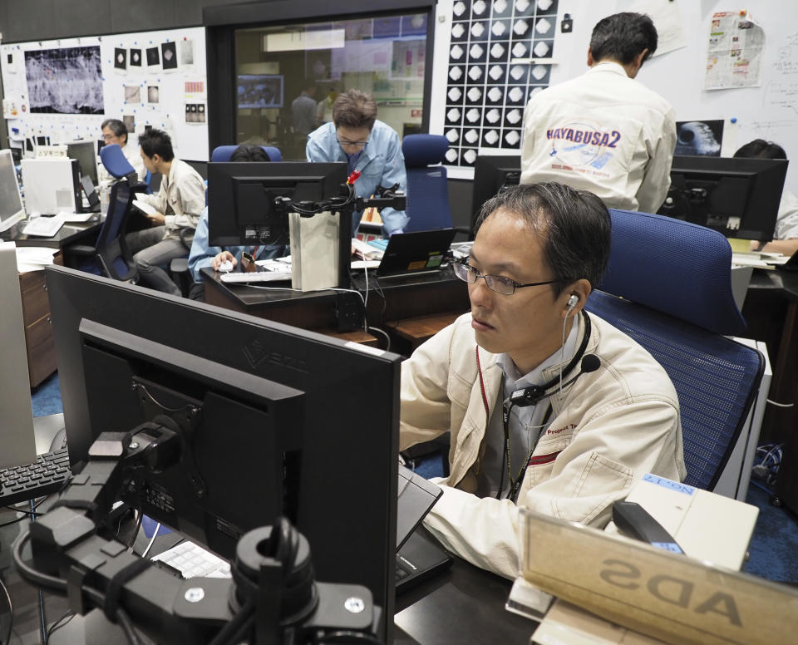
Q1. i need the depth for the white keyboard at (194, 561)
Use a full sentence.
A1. From where the picture was taken, the white keyboard at (194, 561) is about 1.10m away.

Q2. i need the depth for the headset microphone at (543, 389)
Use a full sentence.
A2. From where the picture was taken, the headset microphone at (543, 389) is about 1.24m away.

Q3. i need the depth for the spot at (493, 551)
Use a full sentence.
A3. From where the picture was taken, the spot at (493, 551) is about 1.08m away.

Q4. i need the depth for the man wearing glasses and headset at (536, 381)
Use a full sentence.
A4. From where the picture was taken, the man wearing glasses and headset at (536, 381) is about 1.26m away.

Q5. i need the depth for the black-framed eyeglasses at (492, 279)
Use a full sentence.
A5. From where the picture was taken, the black-framed eyeglasses at (492, 279) is about 1.23m away.

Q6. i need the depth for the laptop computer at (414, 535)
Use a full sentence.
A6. From where the picture was taken, the laptop computer at (414, 535) is about 1.13m away.

